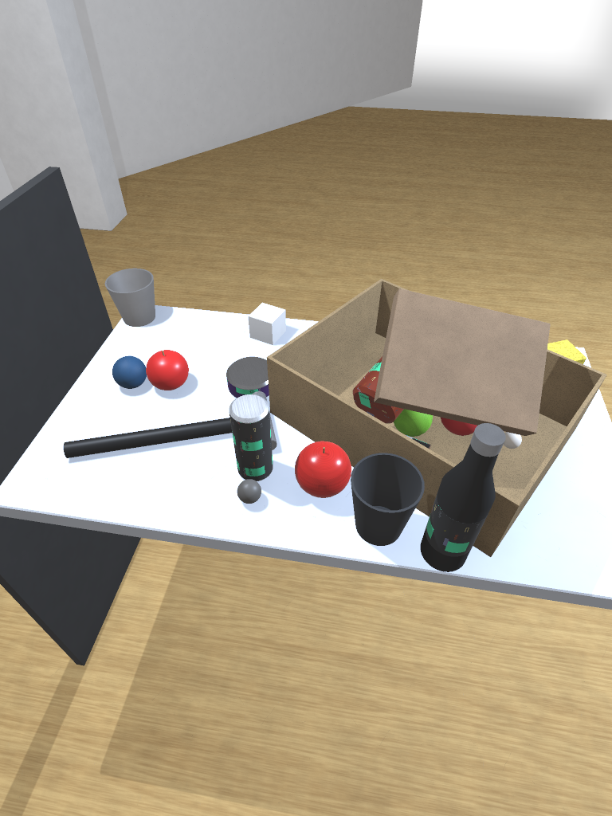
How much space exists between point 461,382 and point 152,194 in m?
3.022

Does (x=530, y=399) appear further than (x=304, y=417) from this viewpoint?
No

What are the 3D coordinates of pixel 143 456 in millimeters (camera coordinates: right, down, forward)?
(-250, 74, 768)

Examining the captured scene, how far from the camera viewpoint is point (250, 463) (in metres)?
0.700

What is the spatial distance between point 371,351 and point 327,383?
0.412 feet

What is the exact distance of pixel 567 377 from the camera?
0.765 m

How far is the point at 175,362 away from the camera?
834 millimetres

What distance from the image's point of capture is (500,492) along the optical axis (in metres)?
0.579

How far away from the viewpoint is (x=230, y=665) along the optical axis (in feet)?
3.926

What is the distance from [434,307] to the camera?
2.256ft

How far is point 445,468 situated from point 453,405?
0.096 meters

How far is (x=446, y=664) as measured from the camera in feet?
3.939

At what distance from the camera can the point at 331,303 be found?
229.0 cm

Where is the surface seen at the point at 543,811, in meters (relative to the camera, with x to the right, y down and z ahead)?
(0.481, 0.816, 1.007)

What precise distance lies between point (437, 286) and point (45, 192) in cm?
189.1

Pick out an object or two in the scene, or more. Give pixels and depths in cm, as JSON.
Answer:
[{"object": "cube", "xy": [267, 323], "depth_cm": 93.2}, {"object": "cup", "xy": [135, 302], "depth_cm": 95.4}]

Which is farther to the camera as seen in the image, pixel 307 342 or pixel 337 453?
pixel 307 342
